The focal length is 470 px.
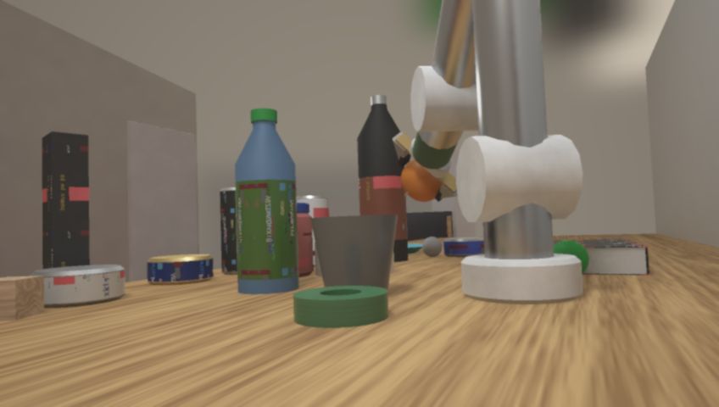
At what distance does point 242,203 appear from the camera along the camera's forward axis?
1.651 feet

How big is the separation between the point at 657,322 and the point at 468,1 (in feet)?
1.167

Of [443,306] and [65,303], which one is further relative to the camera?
[65,303]

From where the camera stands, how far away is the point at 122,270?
19.51 inches

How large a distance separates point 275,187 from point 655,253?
2.258 ft

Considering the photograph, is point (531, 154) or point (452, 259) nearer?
point (531, 154)

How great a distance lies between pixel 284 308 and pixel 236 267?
328 mm

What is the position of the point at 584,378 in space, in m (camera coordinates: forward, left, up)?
(0.201, -0.097, -0.076)

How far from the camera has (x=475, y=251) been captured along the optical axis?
88.9 cm

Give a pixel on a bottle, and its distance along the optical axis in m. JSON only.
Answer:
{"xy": [265, 211], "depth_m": 0.496}

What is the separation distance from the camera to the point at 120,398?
19.8cm

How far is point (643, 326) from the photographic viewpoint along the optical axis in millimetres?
289

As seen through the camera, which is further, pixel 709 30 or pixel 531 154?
pixel 709 30

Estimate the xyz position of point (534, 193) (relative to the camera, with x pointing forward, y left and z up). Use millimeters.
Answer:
(395, -148, 8)

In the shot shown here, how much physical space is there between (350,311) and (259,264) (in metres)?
0.201

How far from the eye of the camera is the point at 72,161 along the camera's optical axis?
53.1 cm

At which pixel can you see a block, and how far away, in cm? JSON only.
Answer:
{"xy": [21, 297], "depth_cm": 39.8}

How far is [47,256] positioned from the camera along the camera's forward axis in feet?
1.731

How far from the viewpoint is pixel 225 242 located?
0.713 metres

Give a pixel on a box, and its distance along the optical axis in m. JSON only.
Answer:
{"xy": [65, 200], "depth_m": 0.524}
